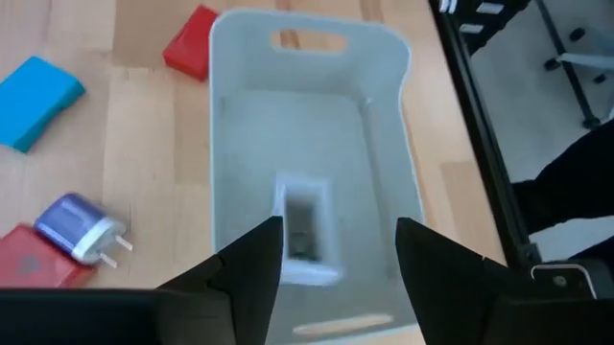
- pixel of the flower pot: can't see any flower pot
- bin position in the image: (x=384, y=126)
